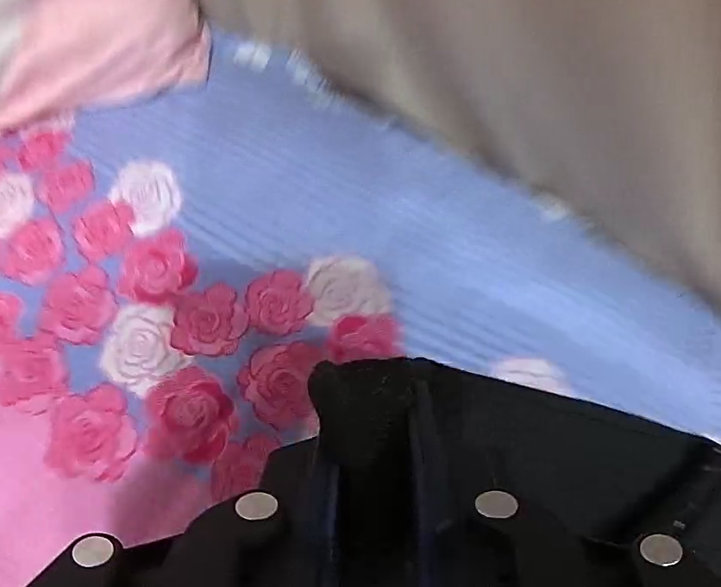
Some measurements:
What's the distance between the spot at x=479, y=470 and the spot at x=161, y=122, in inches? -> 10.4 inches
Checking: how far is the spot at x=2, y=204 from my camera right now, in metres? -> 0.230 metres
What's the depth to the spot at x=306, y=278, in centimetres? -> 24.3 centimetres
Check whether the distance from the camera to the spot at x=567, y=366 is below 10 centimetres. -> no
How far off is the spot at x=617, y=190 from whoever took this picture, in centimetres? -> 25.9 centimetres
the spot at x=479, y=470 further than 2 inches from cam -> yes
